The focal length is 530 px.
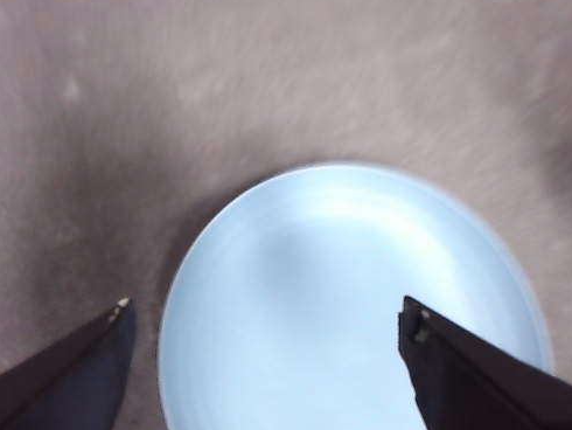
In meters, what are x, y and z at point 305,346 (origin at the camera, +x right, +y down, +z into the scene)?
(0.010, 0.071, 0.286)

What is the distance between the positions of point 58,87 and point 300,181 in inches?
6.13

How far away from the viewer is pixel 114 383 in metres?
0.115

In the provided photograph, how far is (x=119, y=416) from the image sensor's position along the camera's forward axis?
0.263 m

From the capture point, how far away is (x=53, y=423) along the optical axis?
0.090m

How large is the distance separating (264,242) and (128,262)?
75 millimetres

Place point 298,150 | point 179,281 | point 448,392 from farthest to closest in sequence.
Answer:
point 298,150 > point 179,281 > point 448,392

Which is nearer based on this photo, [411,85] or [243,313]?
[243,313]

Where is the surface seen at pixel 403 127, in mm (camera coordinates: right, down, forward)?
(76, -57, 347)

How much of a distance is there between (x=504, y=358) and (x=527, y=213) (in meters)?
0.266

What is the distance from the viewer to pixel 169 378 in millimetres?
256

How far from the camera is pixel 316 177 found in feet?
0.984

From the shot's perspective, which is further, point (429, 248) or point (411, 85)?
point (411, 85)

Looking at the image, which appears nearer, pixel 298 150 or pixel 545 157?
pixel 298 150

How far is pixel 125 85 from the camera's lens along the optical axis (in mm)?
321

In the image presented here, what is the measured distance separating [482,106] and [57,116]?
272mm

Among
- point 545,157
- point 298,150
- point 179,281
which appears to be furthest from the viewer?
point 545,157

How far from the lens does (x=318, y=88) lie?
34.5cm

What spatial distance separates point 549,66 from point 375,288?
8.52 inches

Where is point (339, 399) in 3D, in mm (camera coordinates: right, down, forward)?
(28, 96, 281)

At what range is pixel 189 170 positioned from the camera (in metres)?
0.311

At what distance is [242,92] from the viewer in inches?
13.14

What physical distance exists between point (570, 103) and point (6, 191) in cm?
36.8
